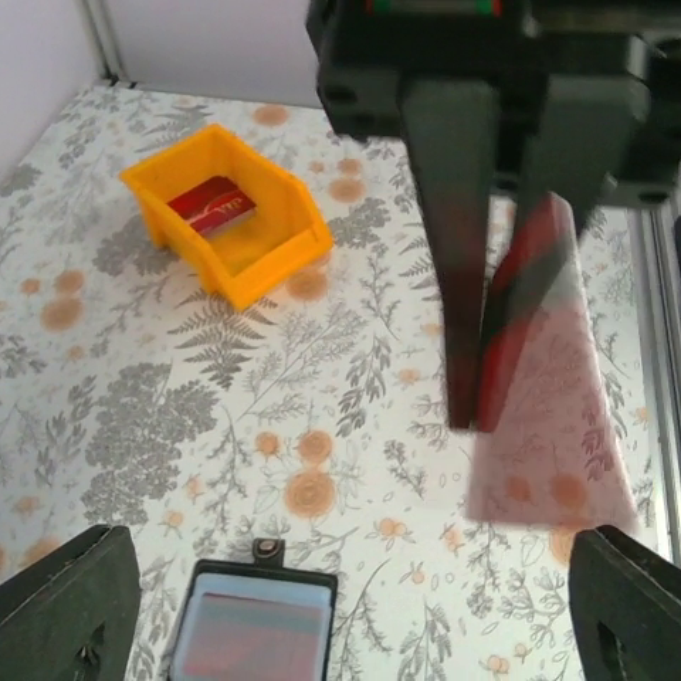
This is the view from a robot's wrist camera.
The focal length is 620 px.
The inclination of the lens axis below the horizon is 54°.
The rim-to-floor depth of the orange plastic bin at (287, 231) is 7 cm.
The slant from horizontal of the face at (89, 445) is 0°.
